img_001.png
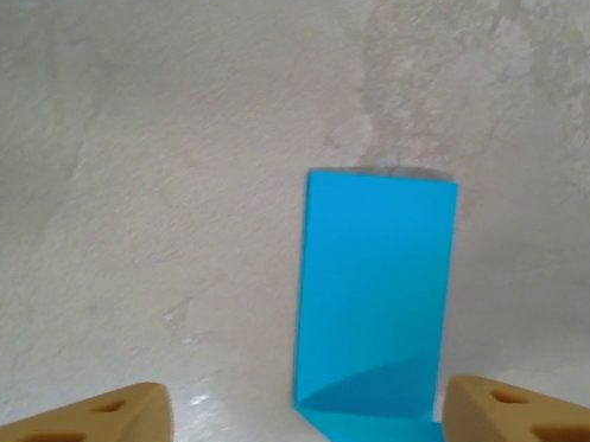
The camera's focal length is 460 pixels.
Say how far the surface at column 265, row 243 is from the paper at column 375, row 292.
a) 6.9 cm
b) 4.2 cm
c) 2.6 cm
a) 6.9 cm
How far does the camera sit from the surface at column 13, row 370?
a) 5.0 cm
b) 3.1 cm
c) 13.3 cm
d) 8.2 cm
c) 13.3 cm
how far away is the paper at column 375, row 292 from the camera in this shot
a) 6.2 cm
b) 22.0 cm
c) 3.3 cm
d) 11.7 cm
b) 22.0 cm
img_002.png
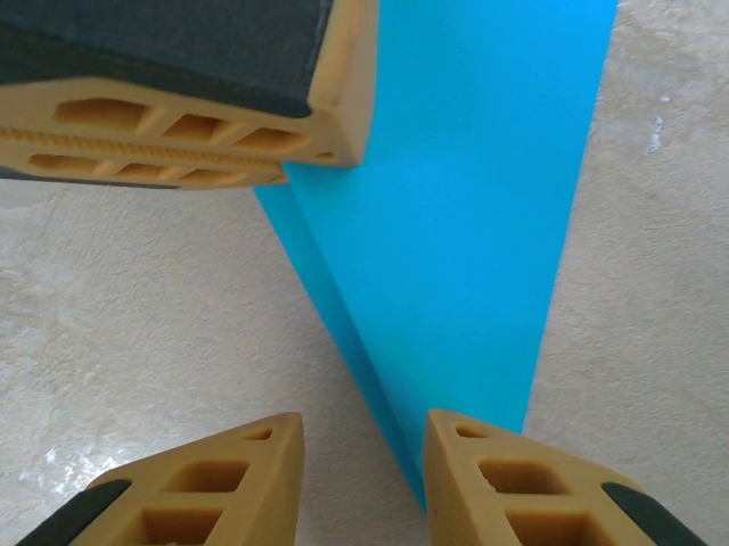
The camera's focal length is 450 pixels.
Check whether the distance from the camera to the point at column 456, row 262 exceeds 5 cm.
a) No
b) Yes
b) Yes
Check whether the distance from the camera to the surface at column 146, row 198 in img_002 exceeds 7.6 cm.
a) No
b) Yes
b) Yes
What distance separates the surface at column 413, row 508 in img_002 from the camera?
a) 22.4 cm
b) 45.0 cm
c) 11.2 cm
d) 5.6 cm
c) 11.2 cm
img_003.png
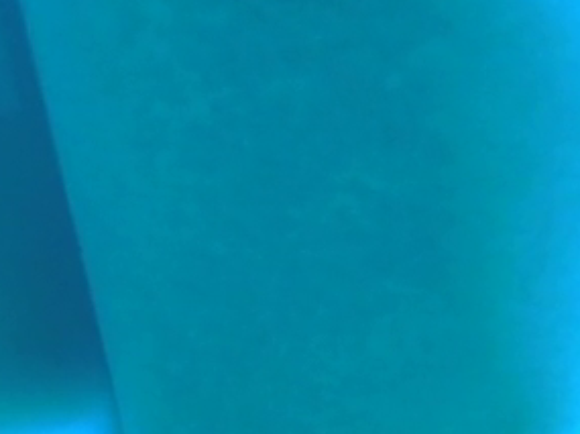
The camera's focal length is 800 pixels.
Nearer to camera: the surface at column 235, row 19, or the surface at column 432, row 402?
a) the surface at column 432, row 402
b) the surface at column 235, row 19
b) the surface at column 235, row 19
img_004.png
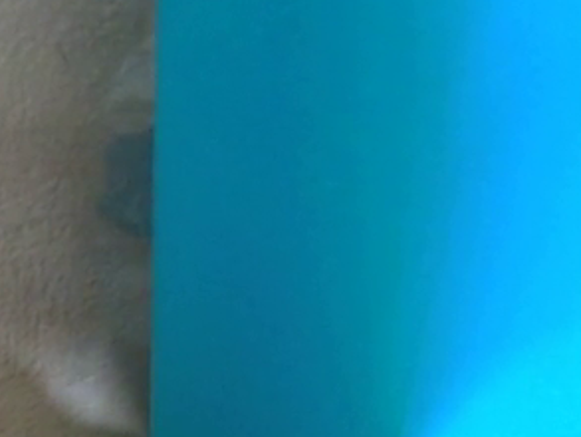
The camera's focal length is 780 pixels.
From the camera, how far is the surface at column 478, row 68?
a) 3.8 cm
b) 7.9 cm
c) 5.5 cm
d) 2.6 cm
b) 7.9 cm
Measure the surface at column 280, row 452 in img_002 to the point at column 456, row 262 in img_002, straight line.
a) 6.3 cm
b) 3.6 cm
a) 6.3 cm
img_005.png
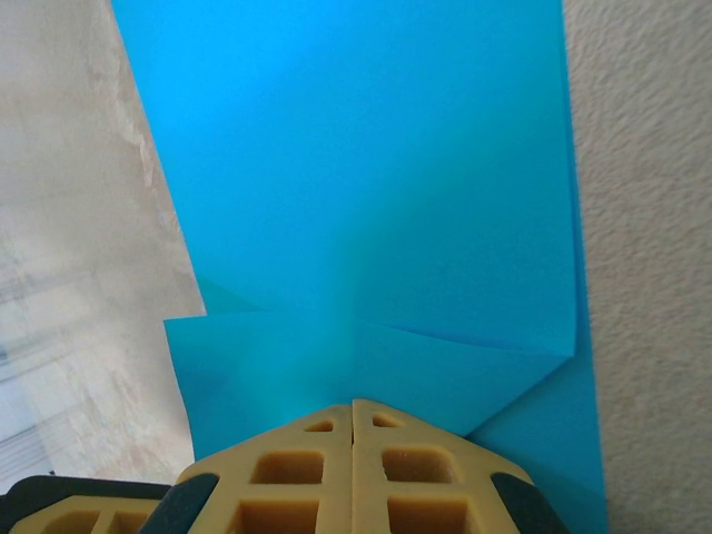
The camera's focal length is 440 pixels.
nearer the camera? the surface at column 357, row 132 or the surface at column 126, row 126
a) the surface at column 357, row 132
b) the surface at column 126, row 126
a) the surface at column 357, row 132
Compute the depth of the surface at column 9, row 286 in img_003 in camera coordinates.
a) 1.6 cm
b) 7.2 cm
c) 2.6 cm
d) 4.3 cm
b) 7.2 cm
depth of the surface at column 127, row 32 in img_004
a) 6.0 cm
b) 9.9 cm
a) 6.0 cm
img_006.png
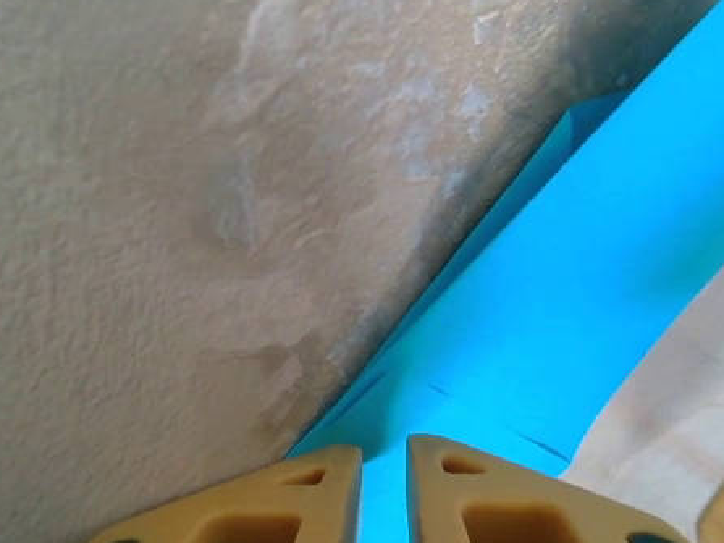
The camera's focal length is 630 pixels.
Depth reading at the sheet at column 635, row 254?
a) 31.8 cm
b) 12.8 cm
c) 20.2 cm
b) 12.8 cm
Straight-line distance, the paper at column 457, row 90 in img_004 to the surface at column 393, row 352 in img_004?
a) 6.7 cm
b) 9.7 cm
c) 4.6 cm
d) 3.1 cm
d) 3.1 cm
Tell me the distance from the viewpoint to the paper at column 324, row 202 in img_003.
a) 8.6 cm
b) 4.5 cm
a) 8.6 cm
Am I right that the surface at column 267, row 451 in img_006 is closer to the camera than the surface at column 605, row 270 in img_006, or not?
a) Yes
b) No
a) Yes
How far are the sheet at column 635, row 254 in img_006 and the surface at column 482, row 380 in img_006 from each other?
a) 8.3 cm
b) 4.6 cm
b) 4.6 cm
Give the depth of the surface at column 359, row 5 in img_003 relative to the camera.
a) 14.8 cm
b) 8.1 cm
b) 8.1 cm
